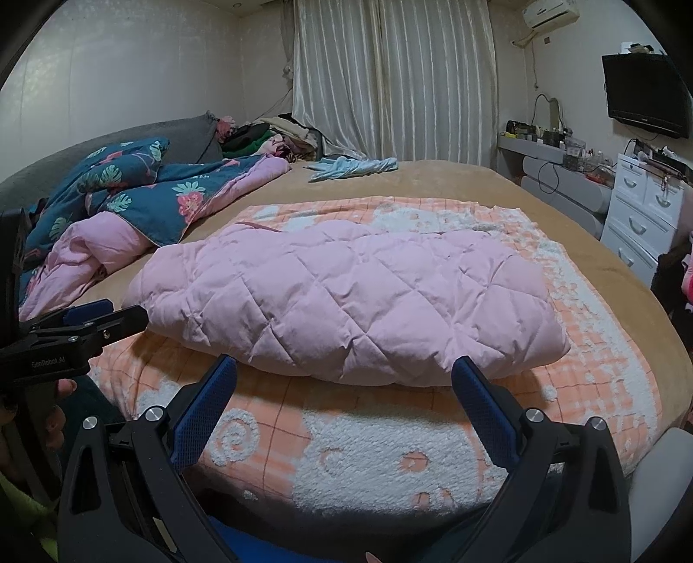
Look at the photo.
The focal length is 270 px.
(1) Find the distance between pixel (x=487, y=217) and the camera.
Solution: 0.680 meters.
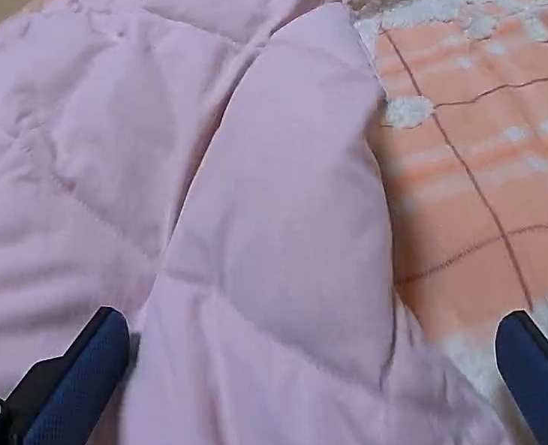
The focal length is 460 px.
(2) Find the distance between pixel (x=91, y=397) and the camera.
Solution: 0.090 meters.
